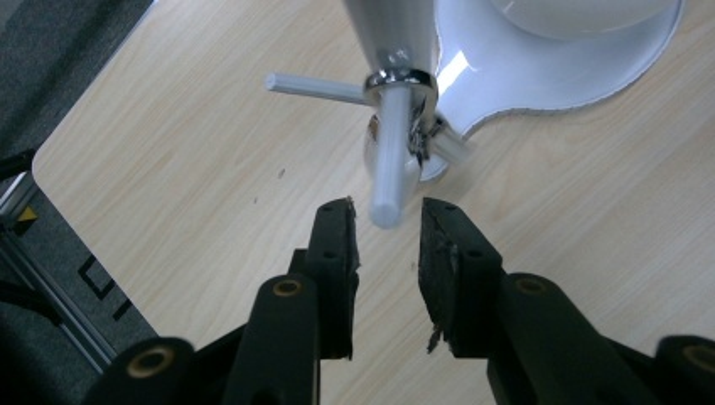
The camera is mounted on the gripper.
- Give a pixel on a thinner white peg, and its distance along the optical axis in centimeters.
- (312, 85), 14.7 cm
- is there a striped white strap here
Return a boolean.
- False
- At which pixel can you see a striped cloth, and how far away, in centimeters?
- I can't find the striped cloth in this picture.
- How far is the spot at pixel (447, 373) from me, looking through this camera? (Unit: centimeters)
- The distance from the camera to the spot at pixel (447, 373) comes out to 28.8 cm.
